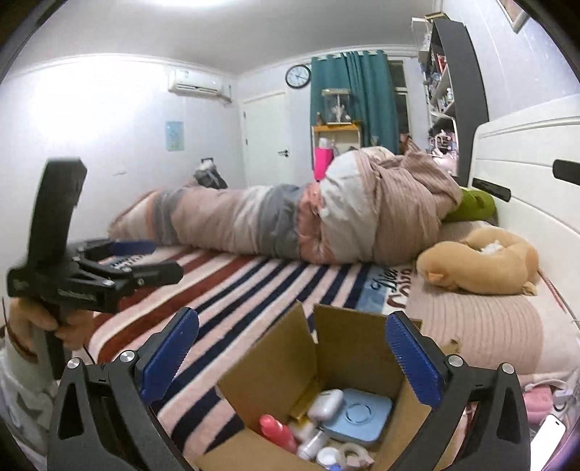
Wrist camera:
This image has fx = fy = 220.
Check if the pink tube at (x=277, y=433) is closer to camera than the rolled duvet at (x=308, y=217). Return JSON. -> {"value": true}
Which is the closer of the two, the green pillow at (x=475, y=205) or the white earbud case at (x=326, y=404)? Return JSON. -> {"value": "white earbud case"}
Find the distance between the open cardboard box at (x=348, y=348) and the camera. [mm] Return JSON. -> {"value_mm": 250}
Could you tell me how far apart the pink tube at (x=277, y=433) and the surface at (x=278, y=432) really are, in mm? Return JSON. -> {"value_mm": 2}
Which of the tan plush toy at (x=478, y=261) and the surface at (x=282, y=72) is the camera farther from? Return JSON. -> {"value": "surface at (x=282, y=72)"}
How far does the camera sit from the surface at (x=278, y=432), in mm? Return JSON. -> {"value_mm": 167}
